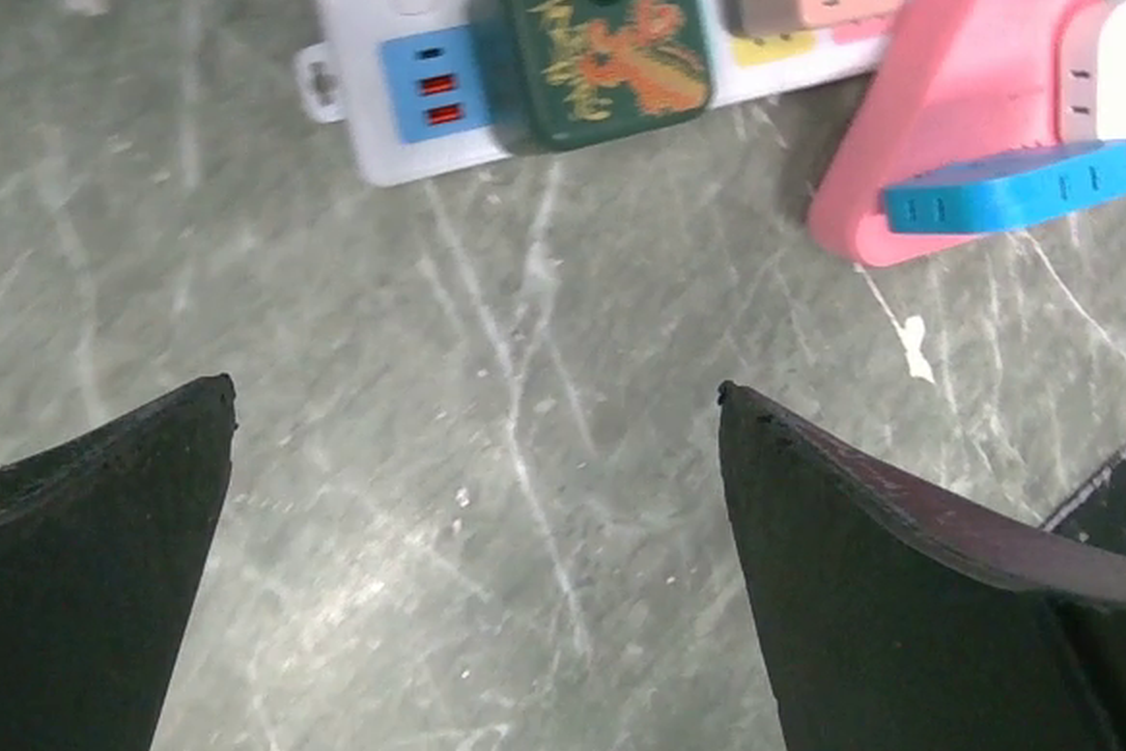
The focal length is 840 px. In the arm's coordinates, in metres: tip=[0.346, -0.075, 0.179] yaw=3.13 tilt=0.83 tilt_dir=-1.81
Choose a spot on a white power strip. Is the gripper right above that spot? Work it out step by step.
White power strip: pixel (348, 43)
Where the gripper would land: (384, 306)
Gap right in the picture ~ -0.015 m
Gap up in the picture ~ 0.089 m
Picture right, in the arm's axes = (cos(yaw), sin(yaw)) = (cos(3.13), sin(3.13)) = (-1.000, 0.012)
Picture up, in the arm's axes = (-sin(yaw), cos(yaw)) = (-0.012, -1.000)
Move = gap right * picture right + gap up * picture up = -0.015 * (-1.000, 0.012) + 0.089 * (-0.012, -1.000) = (0.014, -0.089) m
Goal = tip + move = (0.346, -0.075) + (0.014, -0.089) = (0.360, -0.164) m
Length of the move = sqrt(0.014**2 + (-0.089)**2) = 0.090 m
Lined up (within 0.02 m)? 0.090 >= 0.02, so no
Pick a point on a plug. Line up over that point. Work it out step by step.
Plug: pixel (599, 14)
Where the gripper would land: (384, 306)
Gap right in the picture ~ 0.050 m
Gap up in the picture ~ 0.089 m
Picture right, in the arm's axes = (cos(yaw), sin(yaw)) = (cos(3.13), sin(3.13)) = (-1.000, 0.012)
Picture up, in the arm's axes = (-sin(yaw), cos(yaw)) = (-0.012, -1.000)
Move = gap right * picture right + gap up * picture up = 0.050 * (-1.000, 0.012) + 0.089 * (-0.012, -1.000) = (-0.051, -0.088) m
Goal = tip + move = (0.346, -0.075) + (-0.051, -0.088) = (0.295, -0.163) m
Length of the move = sqrt((-0.051)**2 + (-0.088)**2) = 0.102 m
Already lined up (within 0.02 m)? 0.102 >= 0.02, so no
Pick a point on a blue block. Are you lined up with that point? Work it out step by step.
Blue block: pixel (1005, 188)
Where the gripper would land: (384, 306)
Gap right in the picture ~ 0.176 m
Gap up in the picture ~ 0.044 m
Picture right, in the arm's axes = (cos(yaw), sin(yaw)) = (cos(3.13), sin(3.13)) = (-1.000, 0.012)
Picture up, in the arm's axes = (-sin(yaw), cos(yaw)) = (-0.012, -1.000)
Move = gap right * picture right + gap up * picture up = 0.176 * (-1.000, 0.012) + 0.044 * (-0.012, -1.000) = (-0.177, -0.042) m
Goal = tip + move = (0.346, -0.075) + (-0.177, -0.042) = (0.169, -0.117) m
Length of the move = sqrt((-0.177)**2 + (-0.042)**2) = 0.182 m
Lined up (within 0.02 m)? 0.182 >= 0.02, so no
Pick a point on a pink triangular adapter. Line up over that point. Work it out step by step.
Pink triangular adapter: pixel (966, 43)
Where the gripper would land: (384, 306)
Gap right in the picture ~ 0.195 m
Gap up in the picture ~ 0.096 m
Picture right, in the arm's axes = (cos(yaw), sin(yaw)) = (cos(3.13), sin(3.13)) = (-1.000, 0.012)
Picture up, in the arm's axes = (-sin(yaw), cos(yaw)) = (-0.012, -1.000)
Move = gap right * picture right + gap up * picture up = 0.195 * (-1.000, 0.012) + 0.096 * (-0.012, -1.000) = (-0.196, -0.094) m
Goal = tip + move = (0.346, -0.075) + (-0.196, -0.094) = (0.150, -0.169) m
Length of the move = sqrt((-0.196)**2 + (-0.094)**2) = 0.217 m
Already lined up (within 0.02 m)? 0.217 >= 0.02, so no
